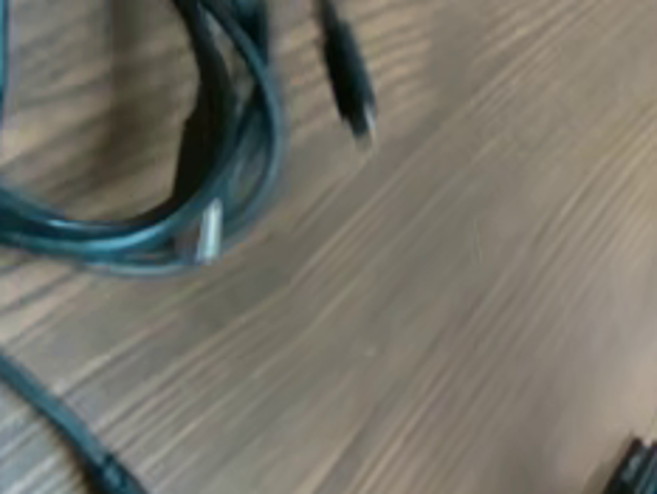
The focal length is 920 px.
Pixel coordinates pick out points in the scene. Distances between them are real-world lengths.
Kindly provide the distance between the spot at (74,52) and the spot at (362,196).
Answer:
roughly 126 mm
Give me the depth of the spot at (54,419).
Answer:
roughly 256 mm
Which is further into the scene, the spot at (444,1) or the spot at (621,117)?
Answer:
the spot at (621,117)
